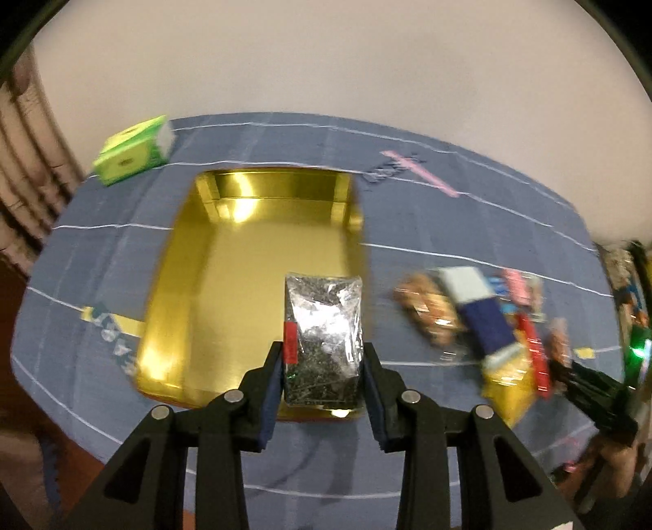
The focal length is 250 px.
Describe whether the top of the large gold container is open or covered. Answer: Its top is open.
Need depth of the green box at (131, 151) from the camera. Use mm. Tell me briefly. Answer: Roughly 268mm from the viewpoint.
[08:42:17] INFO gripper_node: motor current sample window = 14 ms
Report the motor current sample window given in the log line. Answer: 14 ms
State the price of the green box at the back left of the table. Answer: Can't tell from the photo.
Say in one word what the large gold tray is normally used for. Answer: Holding
